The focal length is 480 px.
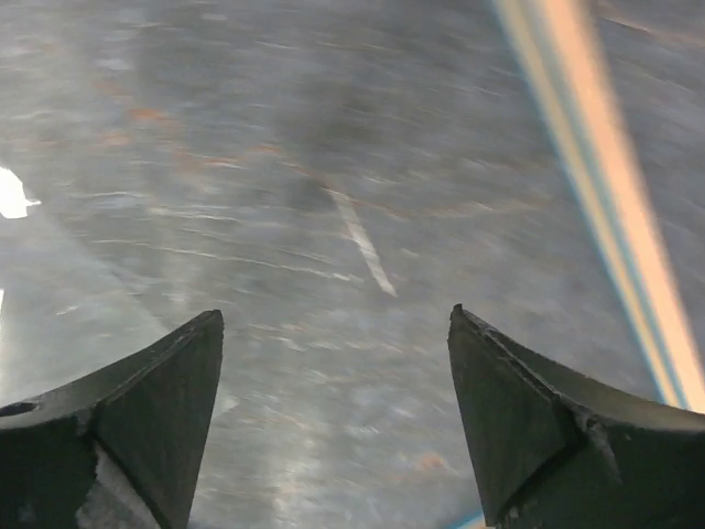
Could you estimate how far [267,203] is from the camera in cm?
20.6

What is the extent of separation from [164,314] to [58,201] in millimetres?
66

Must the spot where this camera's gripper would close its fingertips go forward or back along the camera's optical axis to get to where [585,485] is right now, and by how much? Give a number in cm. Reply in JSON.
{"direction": "back", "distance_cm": 8.2}

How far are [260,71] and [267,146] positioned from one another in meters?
0.029

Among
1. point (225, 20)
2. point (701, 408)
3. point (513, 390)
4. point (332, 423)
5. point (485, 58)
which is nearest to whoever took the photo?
point (513, 390)

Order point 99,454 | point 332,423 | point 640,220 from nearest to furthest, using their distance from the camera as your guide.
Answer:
1. point 99,454
2. point 640,220
3. point 332,423

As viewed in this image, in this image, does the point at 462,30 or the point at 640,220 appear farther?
the point at 640,220

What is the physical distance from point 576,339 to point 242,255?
0.199m

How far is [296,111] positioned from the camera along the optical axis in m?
0.191

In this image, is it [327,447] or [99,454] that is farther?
[327,447]

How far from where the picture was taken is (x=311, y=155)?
200 mm

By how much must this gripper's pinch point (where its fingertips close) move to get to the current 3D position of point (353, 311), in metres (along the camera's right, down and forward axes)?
(0.006, 0.006, 0.092)

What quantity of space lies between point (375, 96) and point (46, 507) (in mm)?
174

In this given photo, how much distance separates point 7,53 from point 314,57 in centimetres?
10.8

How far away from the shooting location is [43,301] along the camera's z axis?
20.7 cm

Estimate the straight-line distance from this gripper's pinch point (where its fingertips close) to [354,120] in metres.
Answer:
0.090

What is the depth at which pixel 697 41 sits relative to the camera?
21.0 cm

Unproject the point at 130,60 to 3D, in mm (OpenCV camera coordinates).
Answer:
(-81, -74, 170)

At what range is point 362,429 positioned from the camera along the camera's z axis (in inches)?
11.11

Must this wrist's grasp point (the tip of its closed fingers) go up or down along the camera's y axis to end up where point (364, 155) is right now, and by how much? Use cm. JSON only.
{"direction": "up", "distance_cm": 6.4}

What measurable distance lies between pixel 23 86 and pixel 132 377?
5.50 inches

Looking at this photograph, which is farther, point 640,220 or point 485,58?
point 640,220

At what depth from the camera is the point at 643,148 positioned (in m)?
0.230

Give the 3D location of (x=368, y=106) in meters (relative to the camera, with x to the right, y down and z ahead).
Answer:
(0.006, -0.065, 0.195)

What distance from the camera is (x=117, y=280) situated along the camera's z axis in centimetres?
20.9

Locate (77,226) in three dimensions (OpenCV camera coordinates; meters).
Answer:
(-0.114, -0.016, 0.194)

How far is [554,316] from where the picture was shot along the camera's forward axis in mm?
270
